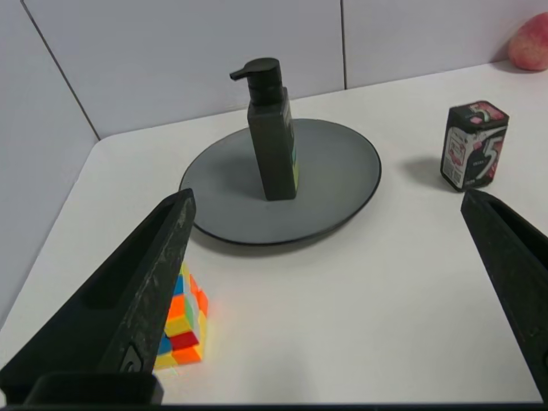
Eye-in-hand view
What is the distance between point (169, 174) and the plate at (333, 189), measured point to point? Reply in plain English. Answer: approx 224 millimetres
